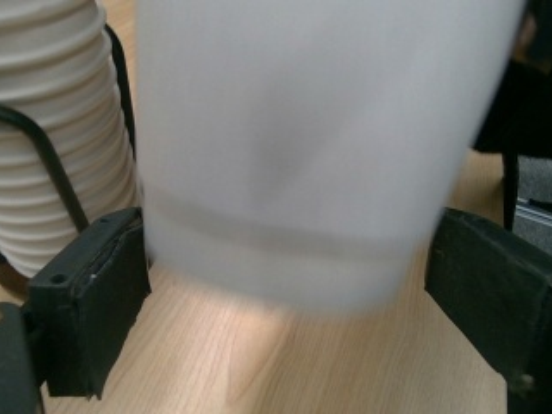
point <192, 311>–point <26, 164> distance (cm): 11.7
point <375, 190> depth (from camera) (cm): 7.1
closer to camera (point <523, 209> vs point <192, 311>): point <192, 311>
depth separation point <311, 126> to point <176, 378> (cm): 12.2
